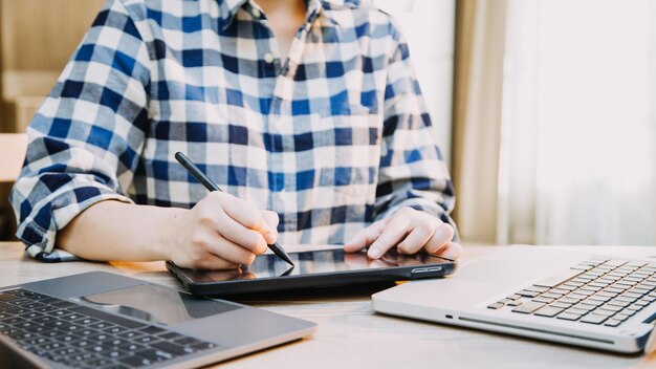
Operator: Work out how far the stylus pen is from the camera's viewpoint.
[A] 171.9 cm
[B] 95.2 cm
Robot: [B] 95.2 cm
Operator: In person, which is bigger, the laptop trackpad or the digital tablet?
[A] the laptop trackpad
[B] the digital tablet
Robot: [B] the digital tablet
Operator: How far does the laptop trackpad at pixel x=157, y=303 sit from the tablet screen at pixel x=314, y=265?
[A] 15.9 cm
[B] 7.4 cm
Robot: [A] 15.9 cm
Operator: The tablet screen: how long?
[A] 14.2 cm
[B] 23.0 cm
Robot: [B] 23.0 cm
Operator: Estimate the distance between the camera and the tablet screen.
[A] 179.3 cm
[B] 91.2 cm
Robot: [B] 91.2 cm
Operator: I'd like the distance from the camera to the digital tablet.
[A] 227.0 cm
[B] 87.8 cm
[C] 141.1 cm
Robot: [B] 87.8 cm
